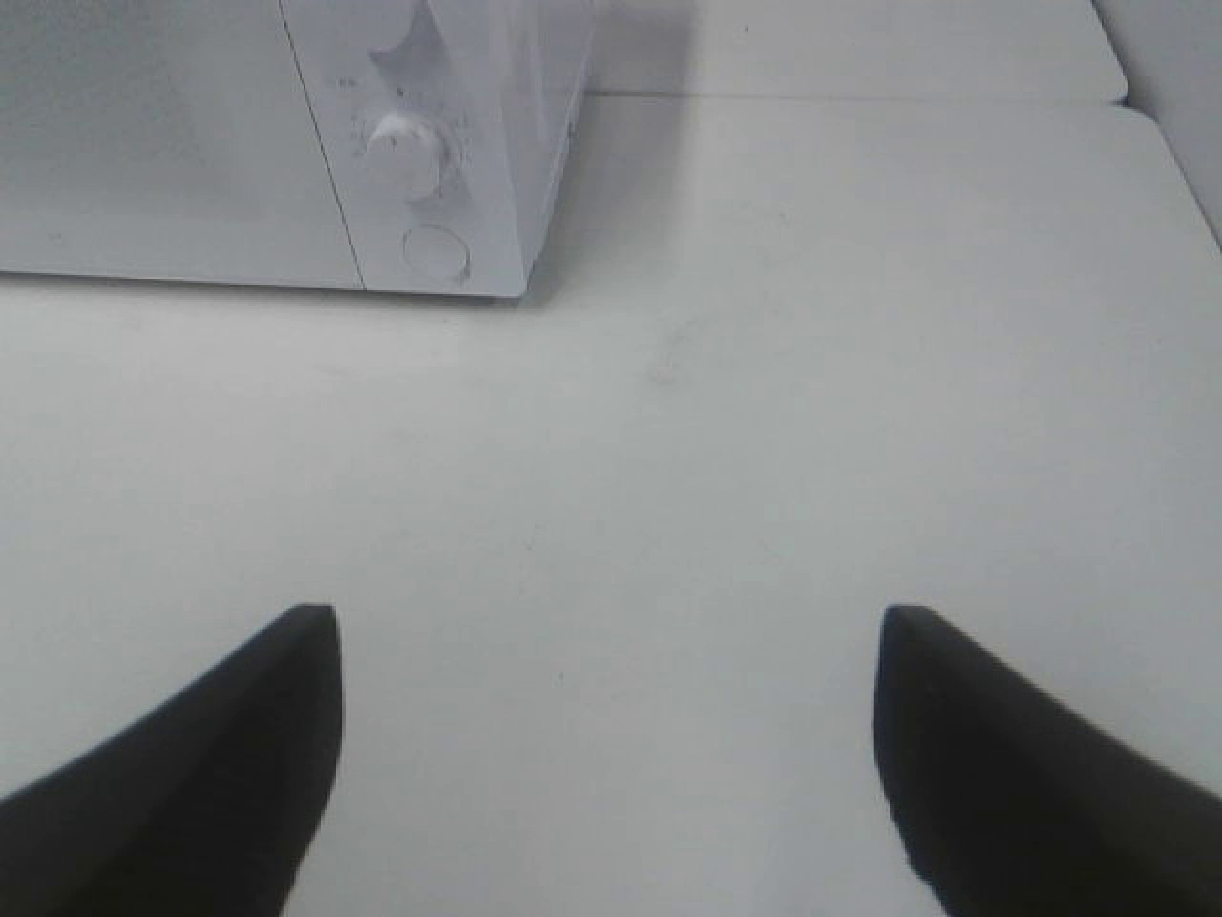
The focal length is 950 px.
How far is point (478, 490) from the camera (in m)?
0.460
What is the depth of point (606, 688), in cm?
38.7
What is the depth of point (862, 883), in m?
0.333
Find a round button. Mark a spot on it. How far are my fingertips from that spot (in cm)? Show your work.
Where the fingertips would meet: pixel (613, 669), depth ≈ 12.0 cm
Round button: pixel (405, 151), depth ≈ 44.7 cm
Forward = object depth - fingertip depth = 44.7 - 12.0 = 32.7 cm
Right of the fingertips ≈ -9.6 cm
Down from the fingertips ≈ -15.7 cm
Total distance = √(forward² + right² + down²) = √(32.7² + (-9.6)² + (-15.7)²) = 37.5 cm
